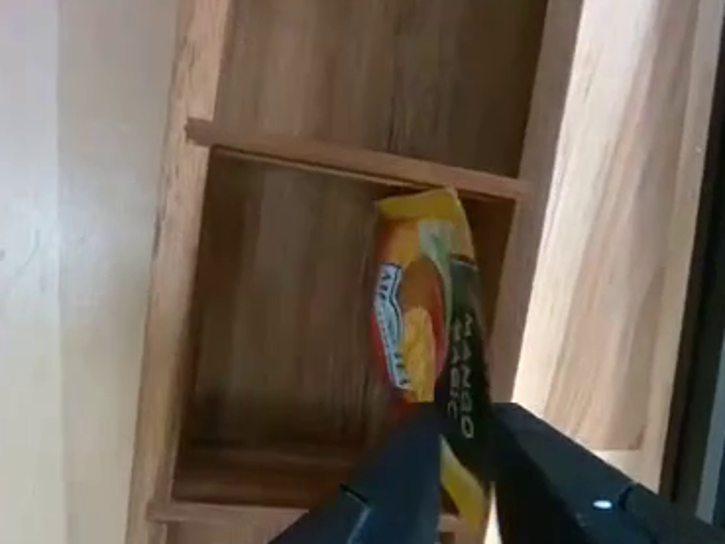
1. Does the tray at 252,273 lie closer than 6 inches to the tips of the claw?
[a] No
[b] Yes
[b]
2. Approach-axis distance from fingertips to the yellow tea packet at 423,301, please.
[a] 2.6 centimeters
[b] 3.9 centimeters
[a]
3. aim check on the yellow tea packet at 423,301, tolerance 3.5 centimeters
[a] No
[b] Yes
[b]
